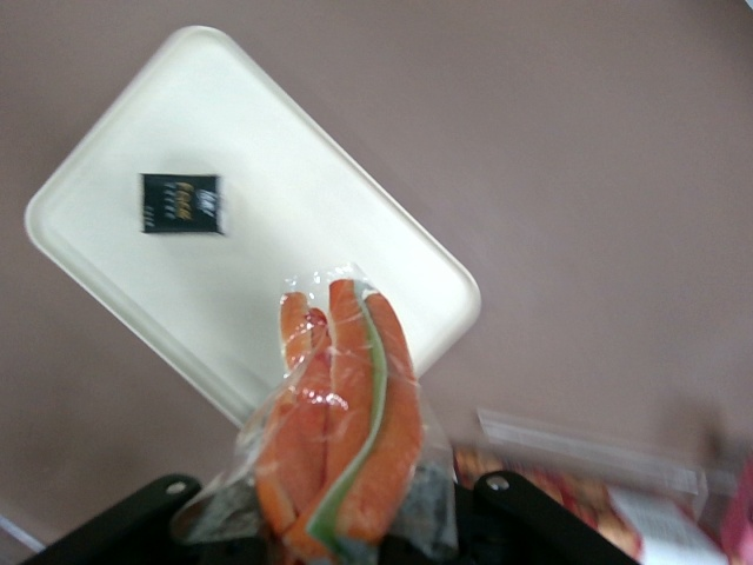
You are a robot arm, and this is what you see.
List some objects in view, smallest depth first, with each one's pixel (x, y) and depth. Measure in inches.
- small black packet: [171, 203], 16.0 in
- white rectangular tray: [295, 203], 17.3 in
- clear plastic container: [532, 443], 18.4 in

